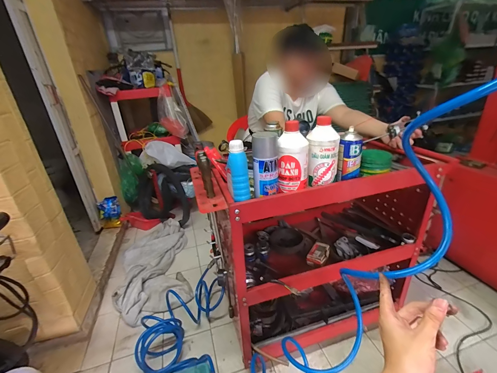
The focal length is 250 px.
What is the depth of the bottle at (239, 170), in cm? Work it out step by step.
Edge pixels: (234, 139), (240, 201)
Real size ≈ 15.4 cm
Size in pixels = √((240 − 234)² + (201 − 139)²) = 62 px
Distance = focal length × real size / size in pixels = 250 × 15.4 / 62 = 62.1 cm
